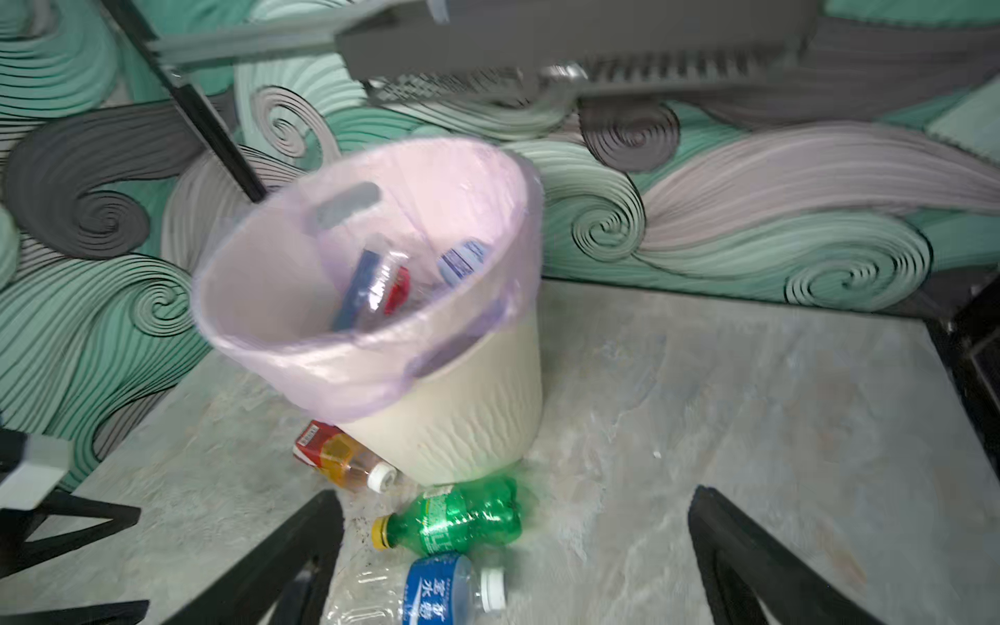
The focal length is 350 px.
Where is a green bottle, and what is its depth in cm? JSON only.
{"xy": [460, 515], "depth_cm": 35.6}
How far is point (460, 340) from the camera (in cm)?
24.2
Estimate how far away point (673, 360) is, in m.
0.493
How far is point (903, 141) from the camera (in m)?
0.369
